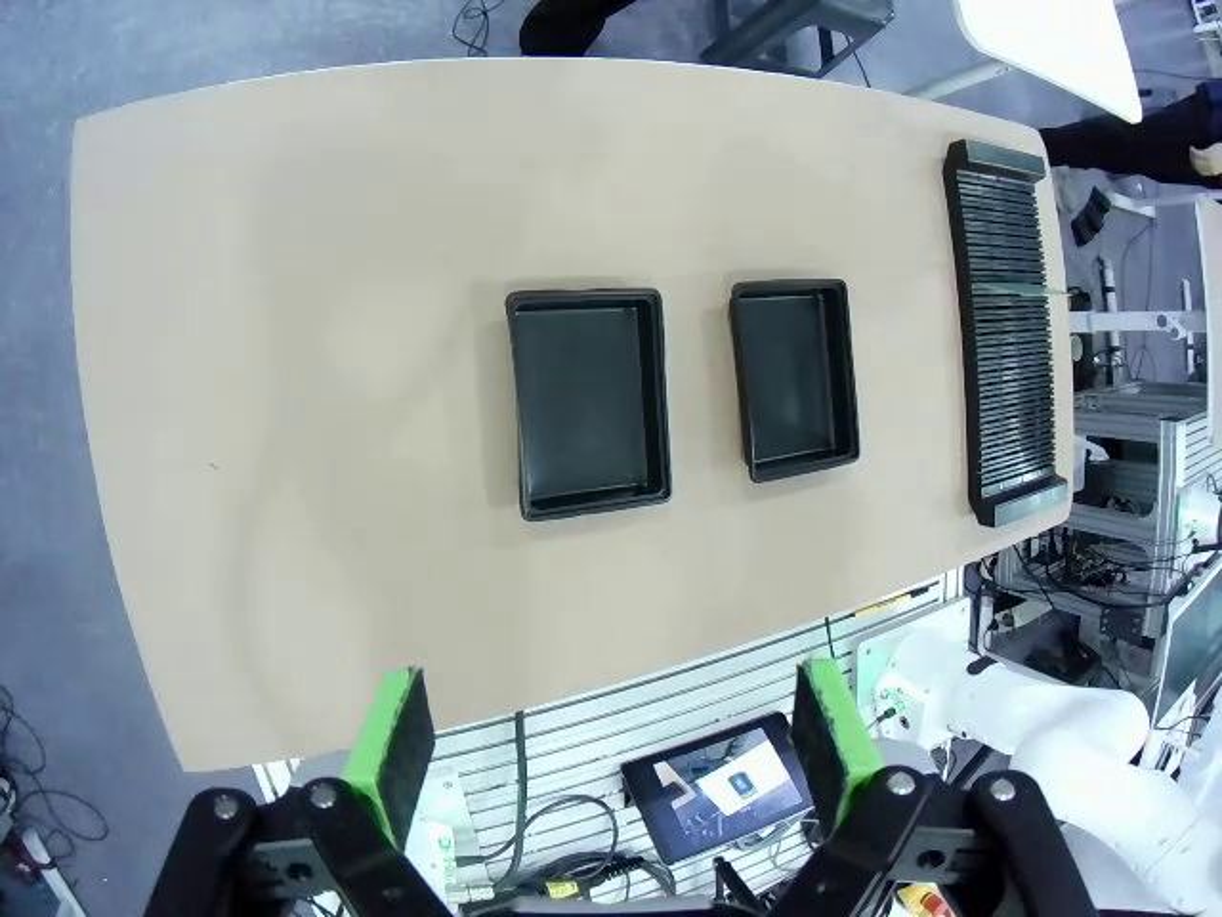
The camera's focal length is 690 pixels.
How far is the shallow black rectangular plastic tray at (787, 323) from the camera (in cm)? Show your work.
True span ≈ 18.7 cm
Edge pixels: (786, 281), (802, 471)
Span in pixels = √((802 − 786)² + (471 − 281)²) = 191 px
Distance = focal length × true span / span in pixels = 690 × 18.7 / 191 = 67.6 cm
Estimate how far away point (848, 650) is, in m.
0.936
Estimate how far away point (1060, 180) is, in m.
2.125
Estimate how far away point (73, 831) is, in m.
1.198
